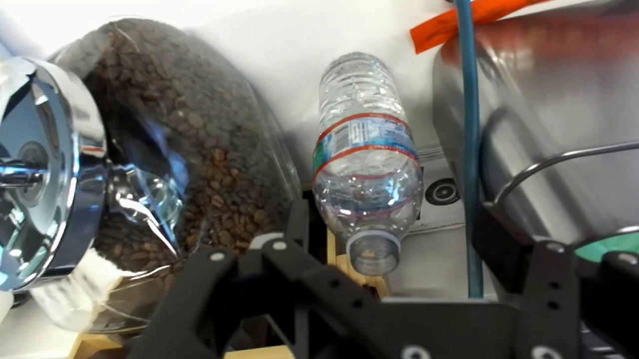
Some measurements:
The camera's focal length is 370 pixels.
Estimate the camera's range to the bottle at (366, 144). Roughly 0.22 m from the viewpoint.
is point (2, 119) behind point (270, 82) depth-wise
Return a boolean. False
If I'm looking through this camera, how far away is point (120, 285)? Close to 0.22 m.
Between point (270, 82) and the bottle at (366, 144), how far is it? Roughly 0.15 m in a straight line.
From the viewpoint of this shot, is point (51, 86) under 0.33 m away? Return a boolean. True
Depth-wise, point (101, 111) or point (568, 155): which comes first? Closer: point (568, 155)
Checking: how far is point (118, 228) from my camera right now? 0.21 m, roughly.
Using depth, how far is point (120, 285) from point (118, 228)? 0.04 m
